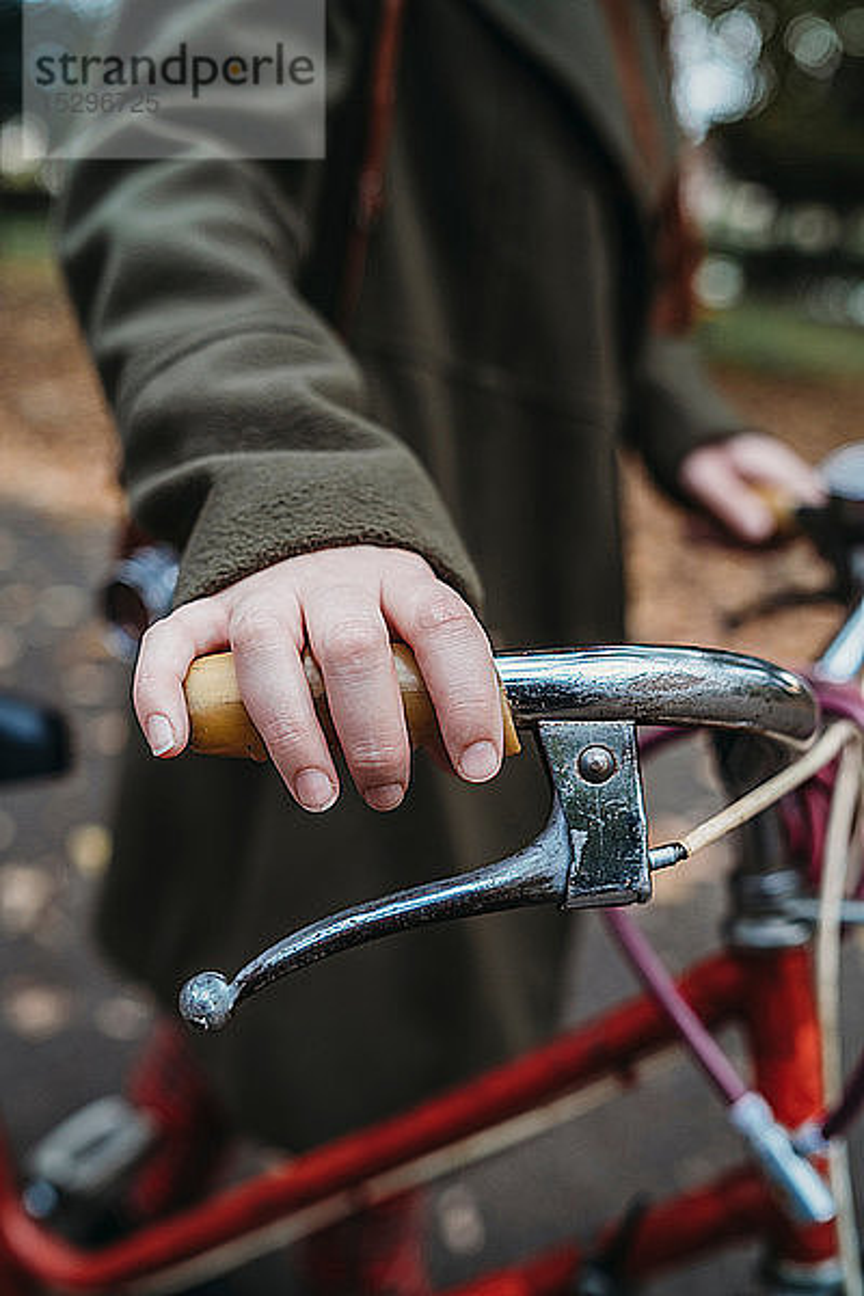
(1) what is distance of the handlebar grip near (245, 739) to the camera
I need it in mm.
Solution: 590
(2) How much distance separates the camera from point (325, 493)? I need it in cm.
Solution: 65.0
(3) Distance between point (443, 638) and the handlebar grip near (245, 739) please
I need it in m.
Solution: 0.063
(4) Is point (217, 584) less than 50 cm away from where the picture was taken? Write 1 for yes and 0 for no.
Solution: 0
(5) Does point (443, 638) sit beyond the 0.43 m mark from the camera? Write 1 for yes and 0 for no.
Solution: 1
